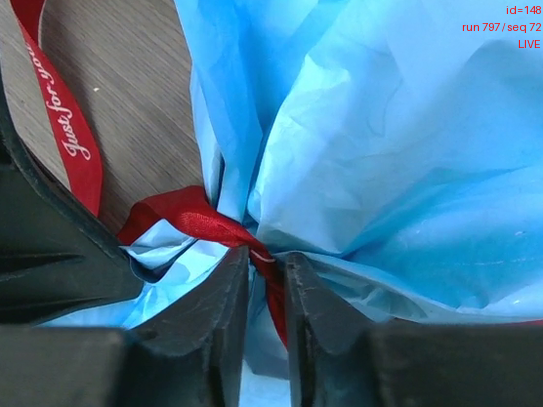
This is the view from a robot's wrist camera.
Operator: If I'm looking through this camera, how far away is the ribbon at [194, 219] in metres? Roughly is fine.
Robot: ~0.16 meters
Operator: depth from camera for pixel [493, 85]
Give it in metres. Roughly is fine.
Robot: ~0.12 meters
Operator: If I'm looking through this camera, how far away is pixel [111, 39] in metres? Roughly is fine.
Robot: ~0.23 meters
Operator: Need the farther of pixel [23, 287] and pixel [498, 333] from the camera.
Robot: Pixel [23, 287]
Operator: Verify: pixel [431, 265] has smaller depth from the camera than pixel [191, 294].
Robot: No
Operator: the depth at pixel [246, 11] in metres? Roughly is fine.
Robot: ~0.14 meters
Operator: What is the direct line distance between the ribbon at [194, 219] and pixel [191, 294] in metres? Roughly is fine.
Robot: ~0.06 meters
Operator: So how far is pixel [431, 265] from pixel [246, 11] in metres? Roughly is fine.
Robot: ~0.11 meters
